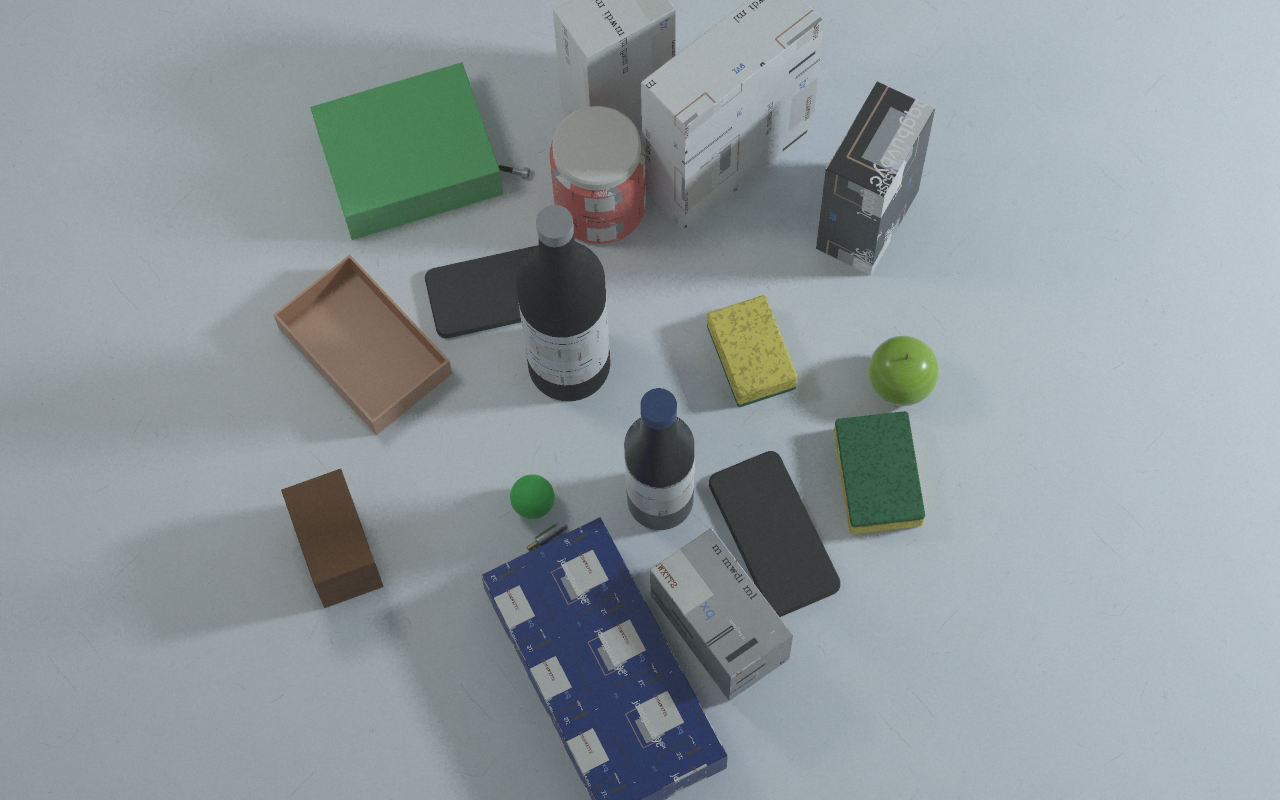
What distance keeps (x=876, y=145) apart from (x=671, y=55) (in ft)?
0.747

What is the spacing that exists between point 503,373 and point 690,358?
173mm

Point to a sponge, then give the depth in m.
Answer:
[879,472], 2.240 m

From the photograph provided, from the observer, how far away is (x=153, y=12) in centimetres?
245.2

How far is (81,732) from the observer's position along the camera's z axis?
7.182 ft

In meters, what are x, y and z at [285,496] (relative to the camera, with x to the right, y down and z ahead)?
(-0.309, 0.084, 2.191)

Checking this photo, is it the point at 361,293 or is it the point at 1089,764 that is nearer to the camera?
the point at 1089,764

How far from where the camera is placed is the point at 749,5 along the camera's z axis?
2204 millimetres

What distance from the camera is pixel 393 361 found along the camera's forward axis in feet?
7.579

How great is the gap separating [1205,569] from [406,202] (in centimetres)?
79.8

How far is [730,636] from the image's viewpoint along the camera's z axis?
213.3 centimetres

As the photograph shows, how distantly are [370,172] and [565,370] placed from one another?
11.04 inches

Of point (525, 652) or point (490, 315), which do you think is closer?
point (525, 652)

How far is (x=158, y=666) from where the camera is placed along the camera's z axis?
7.251ft

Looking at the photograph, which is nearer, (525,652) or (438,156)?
(525,652)

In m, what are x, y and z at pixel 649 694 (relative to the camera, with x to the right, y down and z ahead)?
(0.008, 0.252, 2.145)

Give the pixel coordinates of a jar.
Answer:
(599, 173)

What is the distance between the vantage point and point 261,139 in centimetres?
240.0

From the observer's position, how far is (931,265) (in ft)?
7.683
